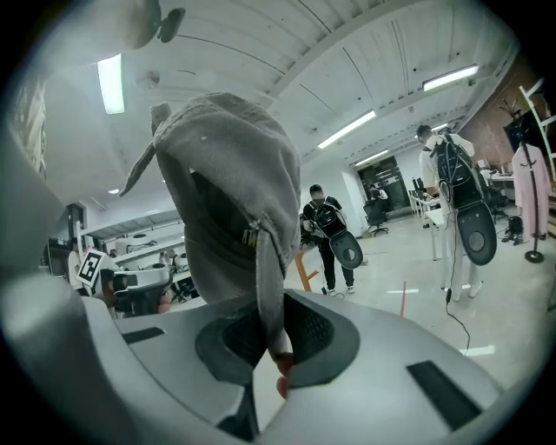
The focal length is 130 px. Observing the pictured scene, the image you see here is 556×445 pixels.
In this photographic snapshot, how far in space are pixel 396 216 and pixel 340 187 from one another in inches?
120.38

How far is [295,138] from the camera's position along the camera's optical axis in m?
2.49

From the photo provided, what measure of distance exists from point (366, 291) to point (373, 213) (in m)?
3.18

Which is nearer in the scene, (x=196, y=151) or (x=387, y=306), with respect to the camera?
(x=196, y=151)

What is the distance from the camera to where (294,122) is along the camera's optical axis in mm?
2001

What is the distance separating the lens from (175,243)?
57.27 inches

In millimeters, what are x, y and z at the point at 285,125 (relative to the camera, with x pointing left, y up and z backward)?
(-83, 1768, -2020)

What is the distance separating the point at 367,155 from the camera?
3.83 metres

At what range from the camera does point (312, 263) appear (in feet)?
11.17

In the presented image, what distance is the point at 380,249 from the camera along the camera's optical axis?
2.61 m

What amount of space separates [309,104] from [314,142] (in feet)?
4.14

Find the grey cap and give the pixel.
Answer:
[234, 165]

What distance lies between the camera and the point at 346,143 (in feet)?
10.32

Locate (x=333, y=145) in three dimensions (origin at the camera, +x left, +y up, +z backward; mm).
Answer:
(-1364, 2053, -2982)

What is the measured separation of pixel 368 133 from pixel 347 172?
5.255 feet

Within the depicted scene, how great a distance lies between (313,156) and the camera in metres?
3.28

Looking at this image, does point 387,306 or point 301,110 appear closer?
point 387,306
